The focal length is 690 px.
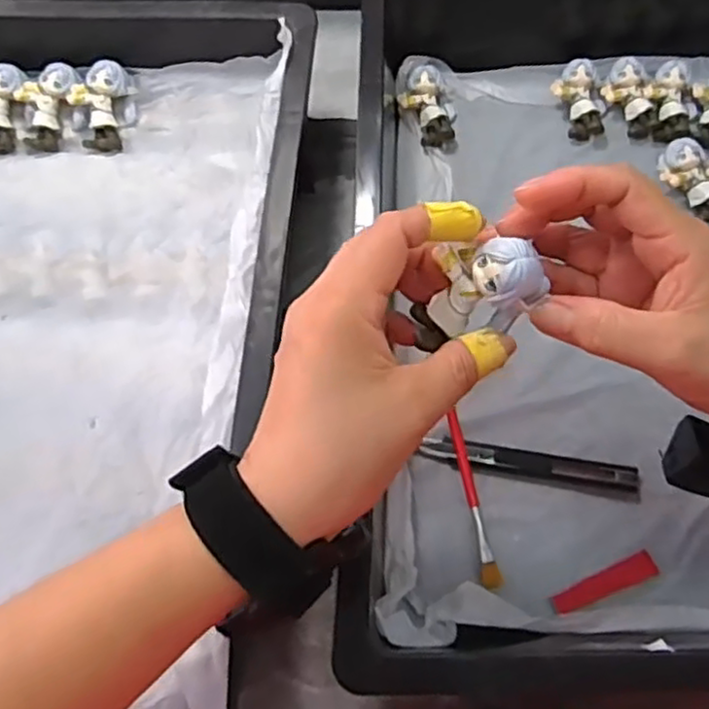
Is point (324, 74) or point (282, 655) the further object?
point (324, 74)

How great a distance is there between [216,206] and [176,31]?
0.422ft

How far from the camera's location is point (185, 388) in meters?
0.428

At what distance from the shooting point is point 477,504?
0.415m

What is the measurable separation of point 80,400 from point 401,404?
25.8cm

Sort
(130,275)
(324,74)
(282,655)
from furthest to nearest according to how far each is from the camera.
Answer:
(324,74)
(130,275)
(282,655)

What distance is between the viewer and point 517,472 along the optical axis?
42.2 cm

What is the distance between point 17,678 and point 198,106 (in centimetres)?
38.6

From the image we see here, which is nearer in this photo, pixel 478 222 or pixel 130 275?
pixel 478 222

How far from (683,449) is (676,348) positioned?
10.2cm

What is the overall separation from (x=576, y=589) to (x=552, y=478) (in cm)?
6.3

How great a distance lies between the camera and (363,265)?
24.3 centimetres

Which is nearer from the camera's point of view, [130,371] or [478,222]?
[478,222]

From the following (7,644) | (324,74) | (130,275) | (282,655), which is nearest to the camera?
(7,644)

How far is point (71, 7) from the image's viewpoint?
0.477m

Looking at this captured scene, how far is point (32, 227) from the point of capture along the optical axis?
0.486 m

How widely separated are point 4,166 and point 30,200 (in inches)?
1.58

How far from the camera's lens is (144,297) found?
1.526 ft

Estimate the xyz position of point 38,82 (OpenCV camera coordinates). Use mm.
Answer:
(-224, -200, 505)

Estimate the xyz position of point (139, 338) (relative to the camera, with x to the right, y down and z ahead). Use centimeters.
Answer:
(-13.1, -1.4, 44.9)

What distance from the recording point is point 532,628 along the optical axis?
1.173ft

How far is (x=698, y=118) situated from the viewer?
47.2 cm

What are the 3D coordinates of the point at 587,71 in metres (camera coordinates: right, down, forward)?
(0.178, -0.216, 0.482)
